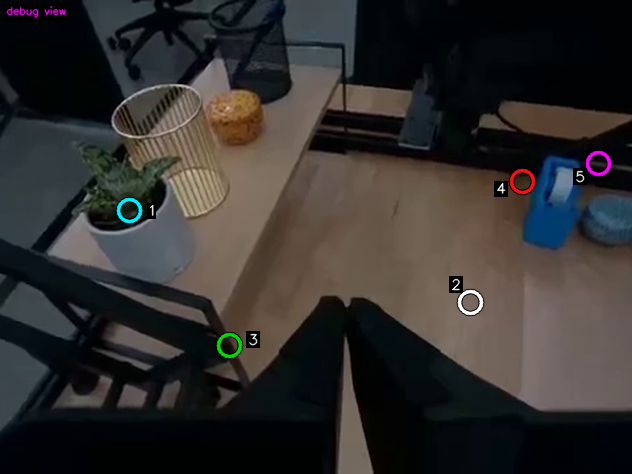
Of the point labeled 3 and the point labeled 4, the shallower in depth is the point labeled 3.
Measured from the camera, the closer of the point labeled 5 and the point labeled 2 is the point labeled 2.
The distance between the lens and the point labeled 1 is 12.7 inches.
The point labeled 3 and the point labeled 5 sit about 22.9 inches from each other.
